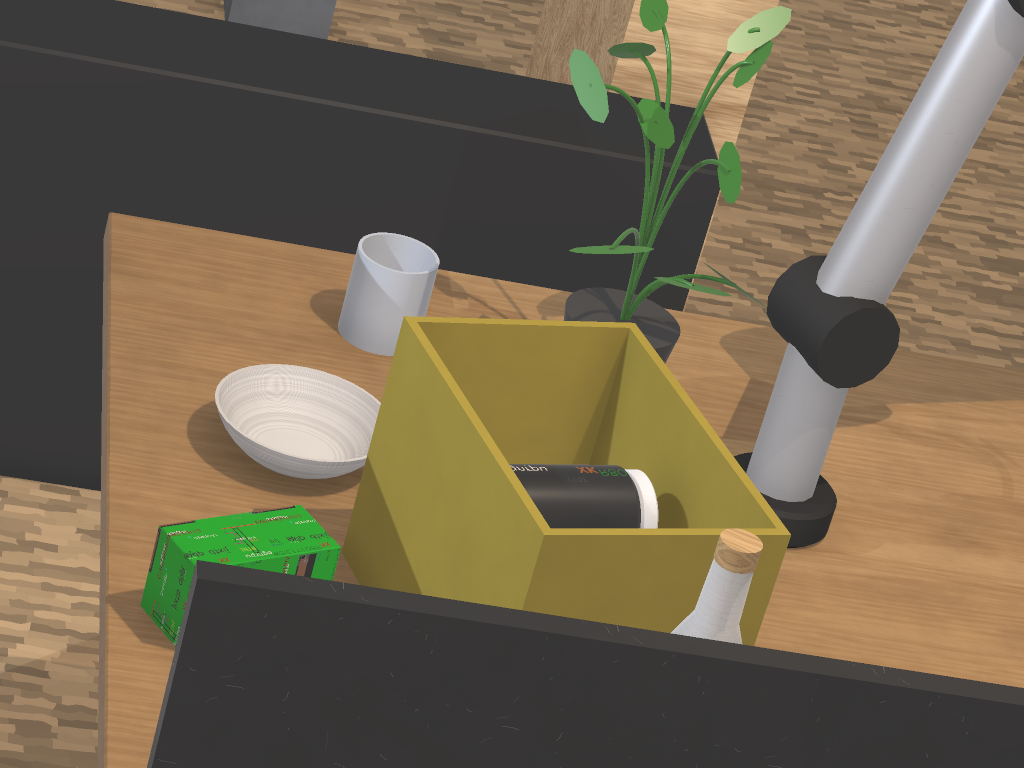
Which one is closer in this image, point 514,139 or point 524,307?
point 524,307

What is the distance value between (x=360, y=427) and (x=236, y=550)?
1.106 ft

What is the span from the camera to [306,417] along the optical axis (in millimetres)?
3004

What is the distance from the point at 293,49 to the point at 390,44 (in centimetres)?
149.5

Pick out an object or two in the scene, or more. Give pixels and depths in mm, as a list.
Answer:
- bowl (298, 419): 3002 mm

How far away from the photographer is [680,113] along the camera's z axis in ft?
13.98

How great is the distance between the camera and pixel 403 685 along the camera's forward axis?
2.16m

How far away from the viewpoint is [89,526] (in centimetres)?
421.3

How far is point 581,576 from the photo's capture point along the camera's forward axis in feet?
8.37

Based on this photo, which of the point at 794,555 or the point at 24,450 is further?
the point at 24,450

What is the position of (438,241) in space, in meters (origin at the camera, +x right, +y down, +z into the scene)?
(-0.085, -0.166, 4.153)

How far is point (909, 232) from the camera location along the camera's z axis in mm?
2920

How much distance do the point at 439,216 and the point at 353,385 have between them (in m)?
1.15

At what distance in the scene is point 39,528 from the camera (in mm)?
4183

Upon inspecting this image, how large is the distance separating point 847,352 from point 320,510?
0.45 m

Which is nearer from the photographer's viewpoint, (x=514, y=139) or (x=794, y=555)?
(x=794, y=555)

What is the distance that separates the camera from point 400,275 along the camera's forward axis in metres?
3.11

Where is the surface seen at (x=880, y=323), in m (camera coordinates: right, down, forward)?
(0.304, -0.050, 2.944)
